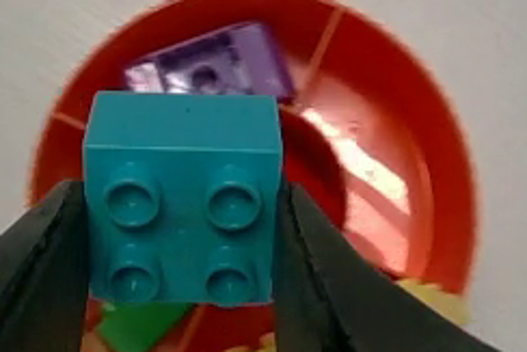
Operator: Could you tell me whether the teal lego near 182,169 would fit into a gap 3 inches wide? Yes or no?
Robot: Yes
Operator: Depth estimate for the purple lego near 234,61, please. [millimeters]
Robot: 309 millimeters or so.
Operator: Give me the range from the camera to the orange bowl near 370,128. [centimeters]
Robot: I'd say 35 centimeters.
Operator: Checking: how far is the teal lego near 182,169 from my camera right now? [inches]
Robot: Looks like 5 inches.
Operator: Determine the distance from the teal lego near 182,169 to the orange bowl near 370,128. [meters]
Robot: Somewhere around 0.22 meters.
